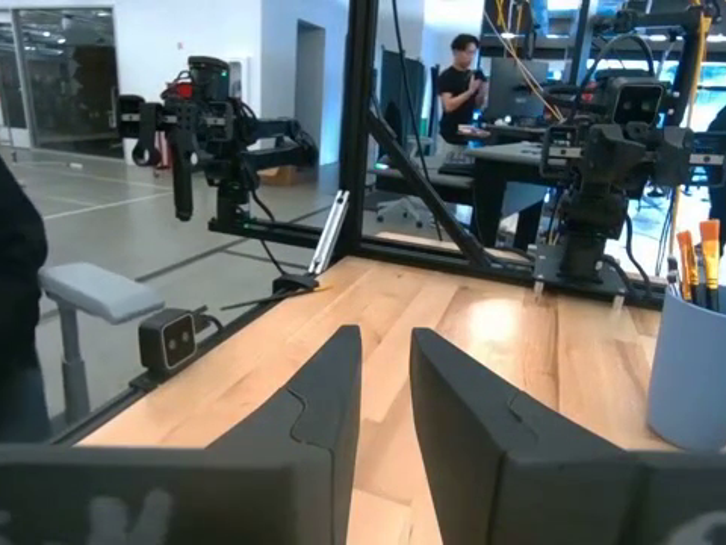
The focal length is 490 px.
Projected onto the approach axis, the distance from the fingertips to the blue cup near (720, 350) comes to 9 inches.
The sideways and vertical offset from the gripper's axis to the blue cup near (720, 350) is 10 inches to the right and 5 inches down.
